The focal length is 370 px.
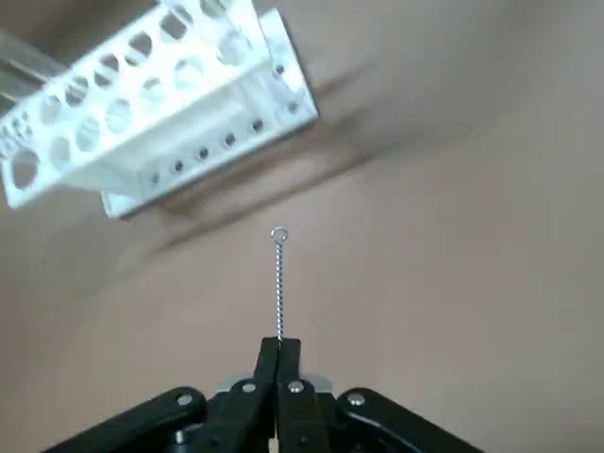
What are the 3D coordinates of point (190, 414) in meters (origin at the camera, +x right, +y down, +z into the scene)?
(-0.030, 0.050, 0.098)

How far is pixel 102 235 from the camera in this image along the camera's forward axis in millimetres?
361

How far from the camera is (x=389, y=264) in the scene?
0.265 metres

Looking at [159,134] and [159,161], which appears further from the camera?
[159,161]

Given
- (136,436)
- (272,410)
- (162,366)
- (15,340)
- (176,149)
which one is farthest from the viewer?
(15,340)

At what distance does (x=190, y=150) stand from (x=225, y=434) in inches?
10.08

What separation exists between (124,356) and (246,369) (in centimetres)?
12.9

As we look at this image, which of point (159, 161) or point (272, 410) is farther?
point (159, 161)

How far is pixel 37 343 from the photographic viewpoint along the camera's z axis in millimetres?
379

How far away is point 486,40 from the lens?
25.5cm

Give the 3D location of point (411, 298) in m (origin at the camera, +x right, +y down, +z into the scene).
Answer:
(0.076, 0.050, 0.258)

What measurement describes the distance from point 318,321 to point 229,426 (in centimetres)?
20.0

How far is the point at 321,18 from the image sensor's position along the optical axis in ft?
0.978

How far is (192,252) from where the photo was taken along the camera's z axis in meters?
0.323

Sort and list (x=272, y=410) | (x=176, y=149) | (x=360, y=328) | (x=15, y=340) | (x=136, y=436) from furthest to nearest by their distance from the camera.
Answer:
(x=15, y=340) > (x=176, y=149) > (x=360, y=328) > (x=272, y=410) > (x=136, y=436)

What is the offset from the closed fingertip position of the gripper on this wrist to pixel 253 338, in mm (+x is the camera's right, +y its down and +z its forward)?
(-32, 35, 141)

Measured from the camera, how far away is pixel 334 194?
0.929ft

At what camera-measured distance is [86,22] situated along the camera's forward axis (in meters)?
0.391

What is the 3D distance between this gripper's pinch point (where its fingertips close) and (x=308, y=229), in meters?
0.144

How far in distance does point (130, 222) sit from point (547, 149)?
1.137 feet

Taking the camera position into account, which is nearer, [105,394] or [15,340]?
[105,394]

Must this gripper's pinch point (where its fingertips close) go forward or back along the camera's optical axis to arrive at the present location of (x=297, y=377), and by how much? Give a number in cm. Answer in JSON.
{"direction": "back", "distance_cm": 3.9}

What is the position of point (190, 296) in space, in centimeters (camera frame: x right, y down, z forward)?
(-9.9, 6.0, 32.0)

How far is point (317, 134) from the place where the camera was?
0.956 feet

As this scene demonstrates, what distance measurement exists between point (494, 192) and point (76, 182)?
11.17 inches

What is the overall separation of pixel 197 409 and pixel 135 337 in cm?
27.3

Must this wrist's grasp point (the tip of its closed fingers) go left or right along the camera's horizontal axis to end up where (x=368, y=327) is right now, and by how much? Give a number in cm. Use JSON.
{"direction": "right", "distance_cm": 5.6}
